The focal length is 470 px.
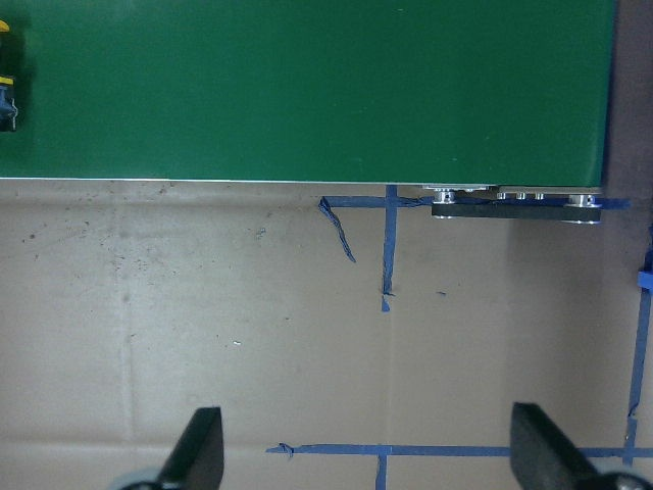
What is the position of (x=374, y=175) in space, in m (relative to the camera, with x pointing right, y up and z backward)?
(0.035, 0.052, -0.354)

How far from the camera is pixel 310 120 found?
1.153ft

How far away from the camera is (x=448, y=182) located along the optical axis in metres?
0.354

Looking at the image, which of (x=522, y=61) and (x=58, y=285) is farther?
(x=58, y=285)

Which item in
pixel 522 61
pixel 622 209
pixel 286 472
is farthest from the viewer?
pixel 286 472

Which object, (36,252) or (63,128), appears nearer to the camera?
(63,128)

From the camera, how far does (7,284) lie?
0.444 meters

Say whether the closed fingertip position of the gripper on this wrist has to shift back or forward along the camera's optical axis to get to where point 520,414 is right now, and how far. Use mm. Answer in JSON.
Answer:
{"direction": "back", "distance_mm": 23}

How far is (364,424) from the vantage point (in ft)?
1.494

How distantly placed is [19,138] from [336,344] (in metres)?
0.310

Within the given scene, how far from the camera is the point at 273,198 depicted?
429mm

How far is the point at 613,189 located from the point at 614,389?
7.42 inches

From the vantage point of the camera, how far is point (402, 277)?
436 mm

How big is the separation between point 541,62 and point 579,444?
0.353 metres

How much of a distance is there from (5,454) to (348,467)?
34.0 centimetres

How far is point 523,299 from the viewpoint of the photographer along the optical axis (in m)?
0.437

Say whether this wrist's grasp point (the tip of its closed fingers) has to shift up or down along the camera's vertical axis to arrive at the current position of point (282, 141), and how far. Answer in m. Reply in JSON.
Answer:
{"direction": "up", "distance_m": 0.135}

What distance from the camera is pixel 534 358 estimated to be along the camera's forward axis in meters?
0.444

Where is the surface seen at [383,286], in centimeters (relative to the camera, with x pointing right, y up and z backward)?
(5.0, -3.8, -43.8)

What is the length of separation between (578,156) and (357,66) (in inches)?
6.93

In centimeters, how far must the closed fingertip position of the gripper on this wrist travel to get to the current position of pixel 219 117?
26.2

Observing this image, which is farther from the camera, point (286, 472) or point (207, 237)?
point (286, 472)

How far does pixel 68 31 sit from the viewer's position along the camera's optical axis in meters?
0.347

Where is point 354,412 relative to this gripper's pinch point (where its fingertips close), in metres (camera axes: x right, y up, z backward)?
(0.013, -0.103, -0.294)

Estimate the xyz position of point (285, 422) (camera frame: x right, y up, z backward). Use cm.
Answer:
(-4.2, -17.0, -45.7)

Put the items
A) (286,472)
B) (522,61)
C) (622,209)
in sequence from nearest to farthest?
(522,61) → (622,209) → (286,472)

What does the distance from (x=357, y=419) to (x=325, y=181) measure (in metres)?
0.238
